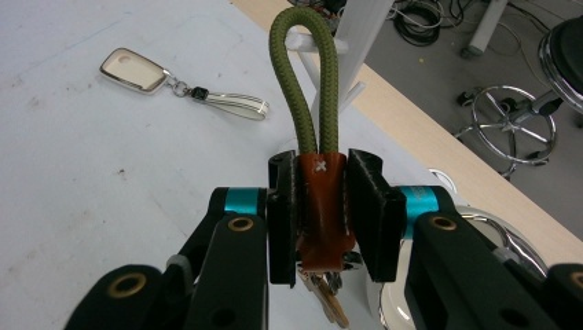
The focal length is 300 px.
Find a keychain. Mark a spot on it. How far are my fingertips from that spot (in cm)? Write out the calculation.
Where the fingertips would meet: pixel (314, 182), depth ≈ 11.2 cm
Keychain: pixel (127, 66), depth ≈ 33.9 cm
Ahead = object depth - fingertip depth = 33.9 - 11.2 = 22.7 cm
Right of the fingertips ≈ -19.6 cm
Down from the fingertips ≈ -11.8 cm
Straight-line distance = √(ahead² + right² + down²) = √(22.7² + (-19.6)² + (-11.8)²) = 32.2 cm
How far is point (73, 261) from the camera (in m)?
0.269
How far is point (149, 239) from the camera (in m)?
0.284
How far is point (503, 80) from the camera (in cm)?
128.8
